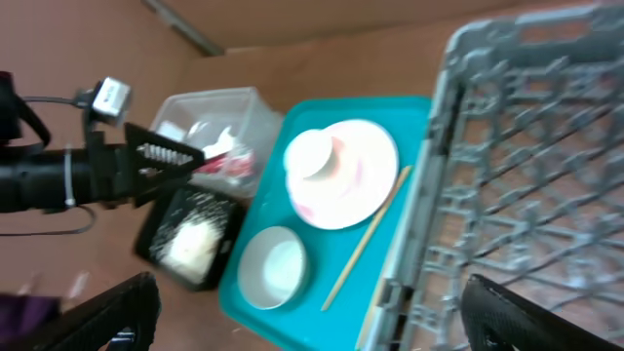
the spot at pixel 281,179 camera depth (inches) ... 23.4
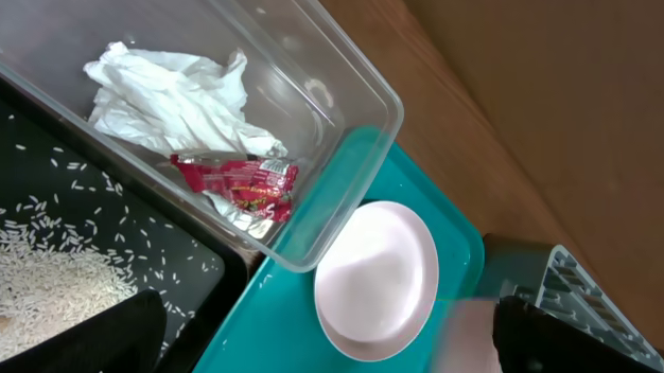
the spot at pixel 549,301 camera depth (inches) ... 22.7
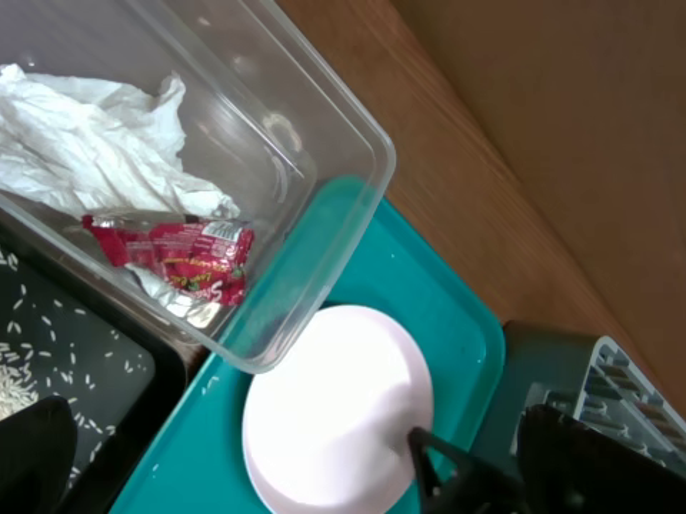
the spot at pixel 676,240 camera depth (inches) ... 21.6
